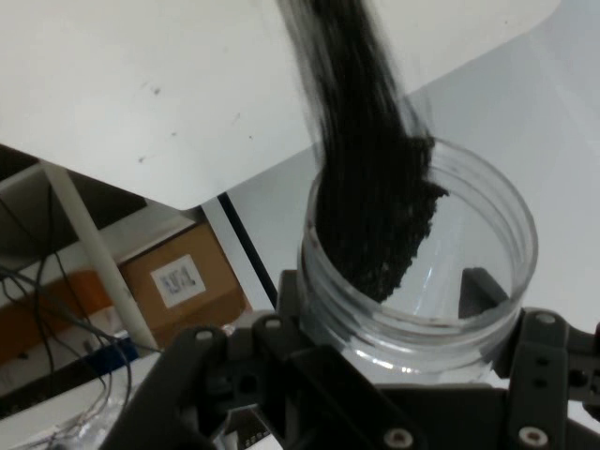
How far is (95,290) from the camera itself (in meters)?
1.186

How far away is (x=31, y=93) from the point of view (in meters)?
0.356

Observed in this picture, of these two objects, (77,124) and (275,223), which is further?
(275,223)

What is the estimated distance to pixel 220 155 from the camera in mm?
654

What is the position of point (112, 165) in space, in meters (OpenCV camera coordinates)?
(-0.174, -0.055, 0.530)

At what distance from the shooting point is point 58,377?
3.892 ft

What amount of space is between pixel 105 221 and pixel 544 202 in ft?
3.339

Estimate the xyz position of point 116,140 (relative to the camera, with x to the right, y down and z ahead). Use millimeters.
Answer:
(-155, -71, 480)

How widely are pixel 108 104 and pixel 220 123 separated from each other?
157mm

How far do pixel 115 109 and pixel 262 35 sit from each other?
12.3 cm

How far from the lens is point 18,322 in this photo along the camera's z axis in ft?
3.874

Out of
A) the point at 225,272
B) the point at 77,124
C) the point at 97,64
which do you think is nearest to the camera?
the point at 97,64

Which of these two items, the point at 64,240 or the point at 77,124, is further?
the point at 64,240

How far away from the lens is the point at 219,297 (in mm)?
1298

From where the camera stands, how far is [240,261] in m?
1.164

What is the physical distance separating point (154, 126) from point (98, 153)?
2.05 inches

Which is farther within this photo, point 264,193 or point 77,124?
point 264,193

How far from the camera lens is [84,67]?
35.8 centimetres

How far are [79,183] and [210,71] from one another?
1.055 metres

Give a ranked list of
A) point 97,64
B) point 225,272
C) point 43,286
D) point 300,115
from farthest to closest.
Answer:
point 225,272 > point 43,286 > point 300,115 > point 97,64

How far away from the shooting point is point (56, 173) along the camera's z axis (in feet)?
3.775

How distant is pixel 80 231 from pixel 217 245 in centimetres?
30.1

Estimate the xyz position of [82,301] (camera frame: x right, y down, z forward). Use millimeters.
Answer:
(-451, 158, 1179)
